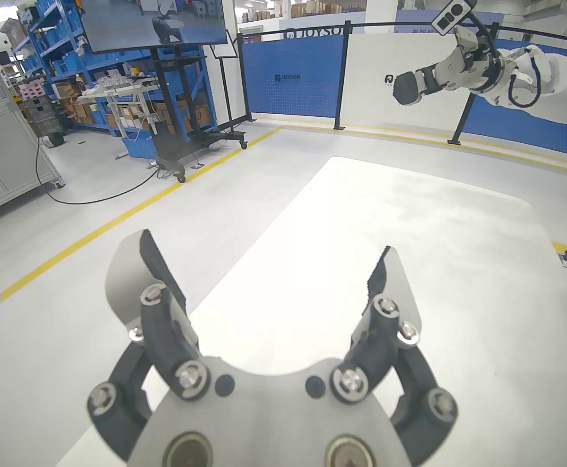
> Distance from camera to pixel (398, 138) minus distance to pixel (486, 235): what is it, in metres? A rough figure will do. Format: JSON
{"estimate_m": 2.2}
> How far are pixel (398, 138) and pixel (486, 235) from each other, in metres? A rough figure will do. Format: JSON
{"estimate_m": 2.8}
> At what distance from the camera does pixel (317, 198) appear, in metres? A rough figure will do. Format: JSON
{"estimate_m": 0.6}
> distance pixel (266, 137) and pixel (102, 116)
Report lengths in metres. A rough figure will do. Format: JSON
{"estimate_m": 2.8}
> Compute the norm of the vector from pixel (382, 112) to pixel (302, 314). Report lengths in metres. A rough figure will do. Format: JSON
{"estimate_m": 3.2}
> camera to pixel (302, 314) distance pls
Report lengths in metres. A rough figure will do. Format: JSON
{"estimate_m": 0.3}
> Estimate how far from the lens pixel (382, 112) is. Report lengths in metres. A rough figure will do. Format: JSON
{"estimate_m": 2.6}
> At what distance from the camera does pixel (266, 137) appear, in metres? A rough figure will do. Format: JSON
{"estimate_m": 2.9}
